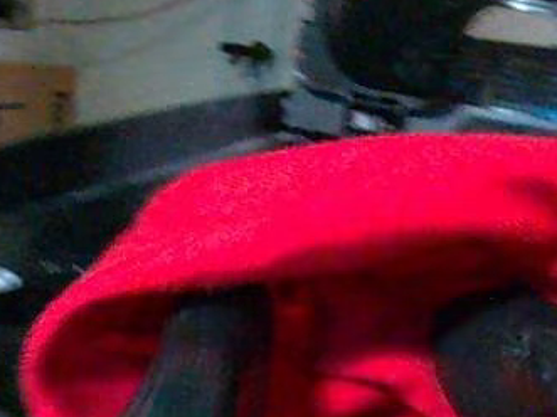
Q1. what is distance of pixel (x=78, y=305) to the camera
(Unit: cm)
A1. About 8.3 cm.

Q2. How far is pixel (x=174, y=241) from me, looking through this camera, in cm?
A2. About 8.3 cm.

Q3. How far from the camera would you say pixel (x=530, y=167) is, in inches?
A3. About 3.0 in.

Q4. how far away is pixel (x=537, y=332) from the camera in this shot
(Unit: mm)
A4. About 73 mm.

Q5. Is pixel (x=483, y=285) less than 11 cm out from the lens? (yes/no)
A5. Yes.

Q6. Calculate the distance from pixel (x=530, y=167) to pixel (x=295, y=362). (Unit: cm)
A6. About 4.7 cm.

